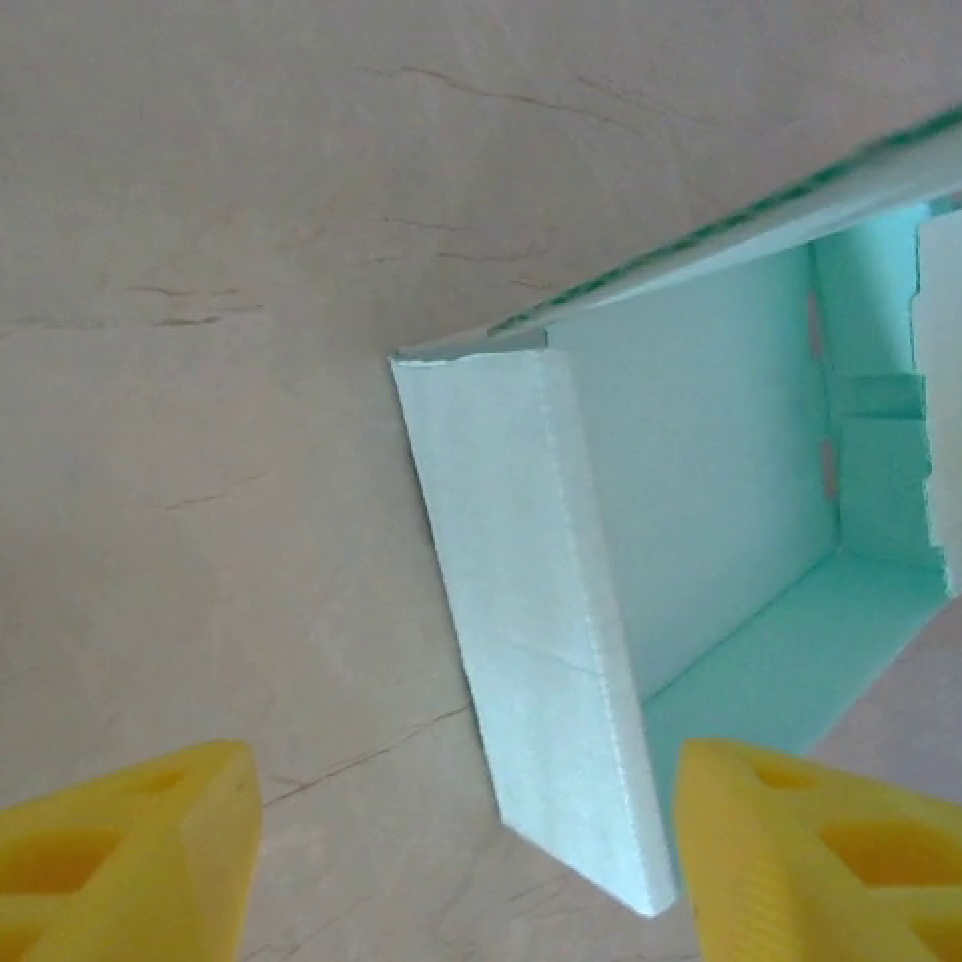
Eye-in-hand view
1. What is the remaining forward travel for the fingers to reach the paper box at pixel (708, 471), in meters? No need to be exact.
approximately 0.11 meters
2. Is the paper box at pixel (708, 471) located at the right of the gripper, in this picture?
yes
